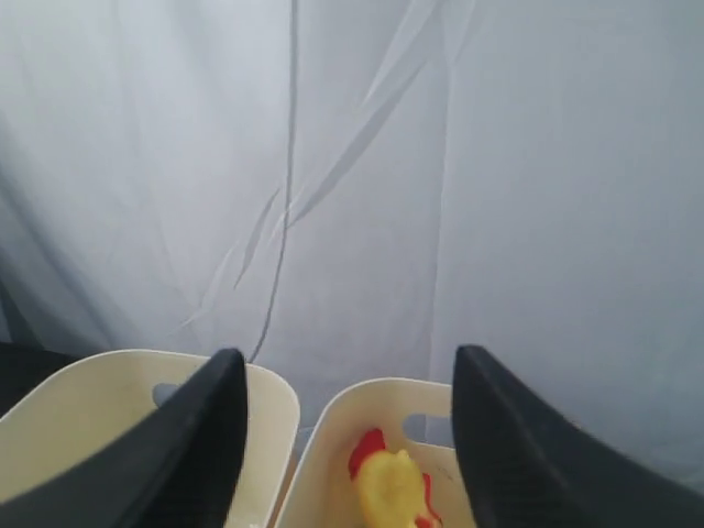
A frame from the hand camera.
- Tell me the distance between the camera and the spot at (607, 262). Use centimeters.
= 45.1
- I'm wondering how far the spot at (326, 273) is from the spot at (562, 252). Use centimeters.
= 22.2
- What's the depth to the spot at (608, 112) in centimeters?
= 40.9
- Looking at this photo, what's the depth of the spot at (21, 84) in centimeters?
= 56.9
- Between the spot at (326, 273) and the spot at (562, 252), which is at greater depth?
= spot at (326, 273)
- distance camera the spot at (527, 244)
Use centimeters.
= 46.7
- What's the distance to the spot at (61, 48) from the camera position in centimeters?
= 53.6
